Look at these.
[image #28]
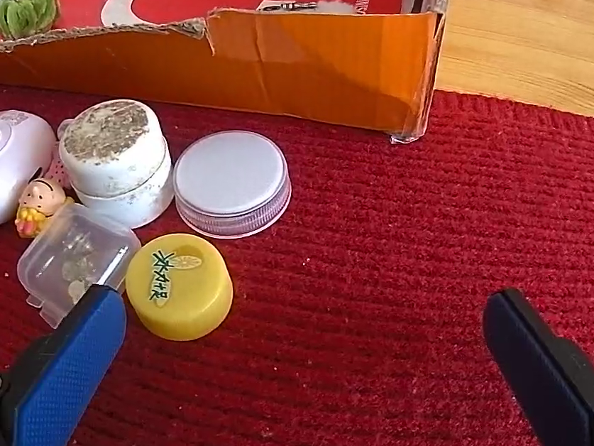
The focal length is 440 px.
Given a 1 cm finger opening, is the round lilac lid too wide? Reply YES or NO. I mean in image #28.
YES

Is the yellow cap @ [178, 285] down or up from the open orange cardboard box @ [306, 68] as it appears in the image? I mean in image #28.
down

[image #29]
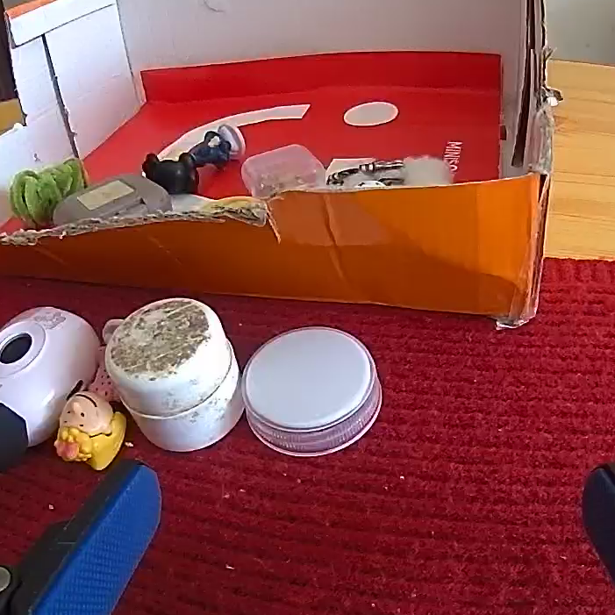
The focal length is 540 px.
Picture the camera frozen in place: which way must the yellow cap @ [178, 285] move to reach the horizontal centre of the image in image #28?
right

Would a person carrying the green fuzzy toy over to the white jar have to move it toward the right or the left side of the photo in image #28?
right

